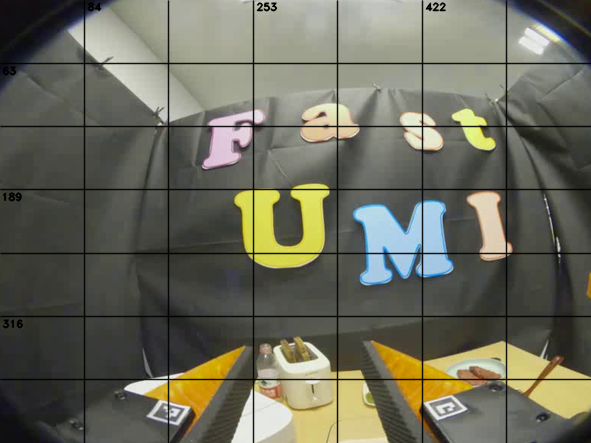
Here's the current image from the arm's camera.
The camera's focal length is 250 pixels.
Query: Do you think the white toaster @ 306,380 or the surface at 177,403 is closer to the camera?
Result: the surface at 177,403
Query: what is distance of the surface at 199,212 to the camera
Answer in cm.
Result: roughly 97.0cm
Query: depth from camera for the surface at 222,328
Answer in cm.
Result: roughly 82.7cm
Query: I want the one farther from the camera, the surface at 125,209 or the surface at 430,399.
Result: the surface at 125,209
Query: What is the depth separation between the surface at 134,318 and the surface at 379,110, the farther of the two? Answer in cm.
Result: roughly 16.6cm
